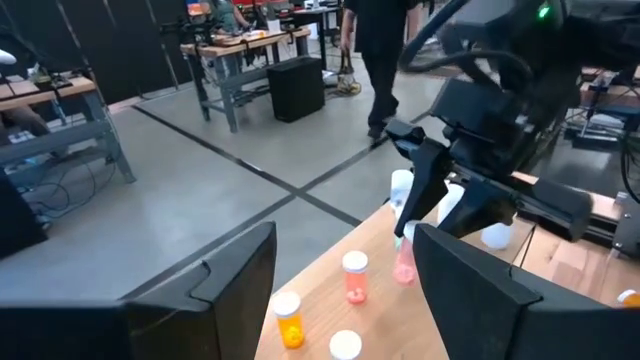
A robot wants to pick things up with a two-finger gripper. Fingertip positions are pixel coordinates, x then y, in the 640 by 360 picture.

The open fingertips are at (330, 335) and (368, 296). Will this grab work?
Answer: No

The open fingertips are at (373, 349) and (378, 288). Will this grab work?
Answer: No

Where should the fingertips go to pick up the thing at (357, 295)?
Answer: [[335, 279], [377, 279]]

